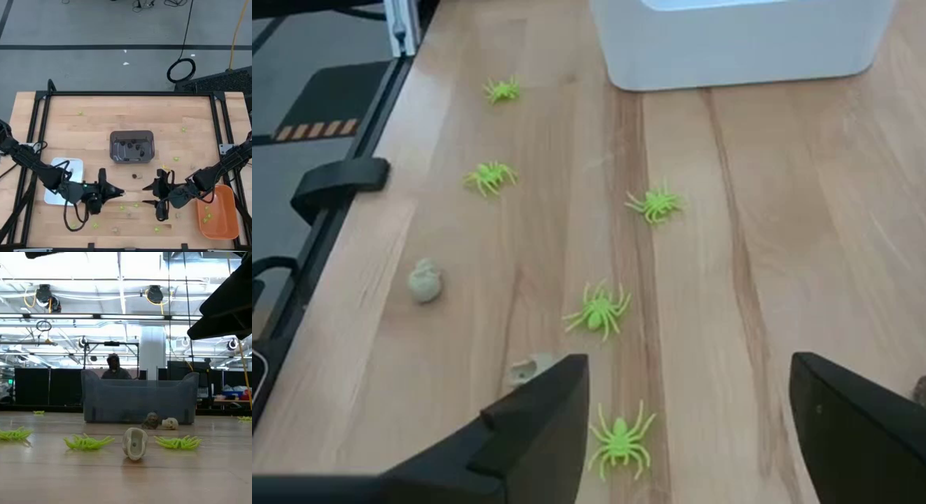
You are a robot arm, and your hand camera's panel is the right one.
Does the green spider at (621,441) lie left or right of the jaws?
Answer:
left
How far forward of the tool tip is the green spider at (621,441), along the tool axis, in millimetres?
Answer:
74
